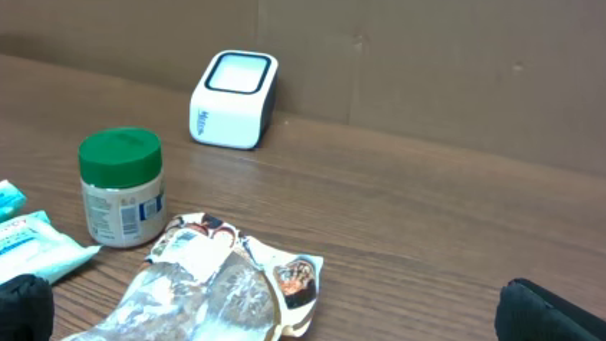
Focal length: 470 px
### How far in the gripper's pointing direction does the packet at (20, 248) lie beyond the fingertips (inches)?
8.0

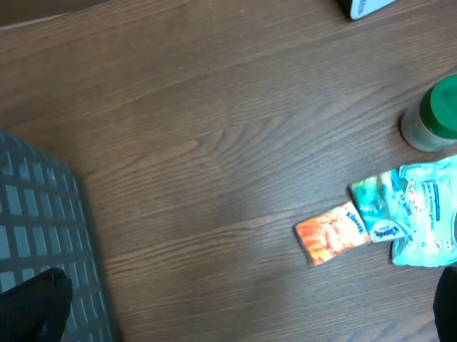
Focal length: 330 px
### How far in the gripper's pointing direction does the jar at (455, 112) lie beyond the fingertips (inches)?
10.0

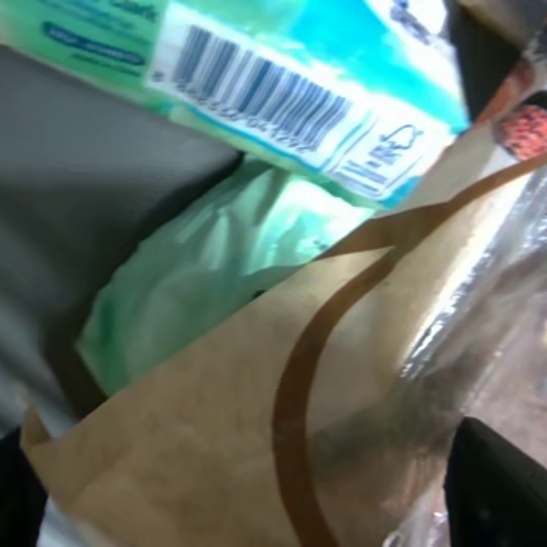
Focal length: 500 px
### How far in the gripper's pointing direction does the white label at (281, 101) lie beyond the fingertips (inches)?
0.5

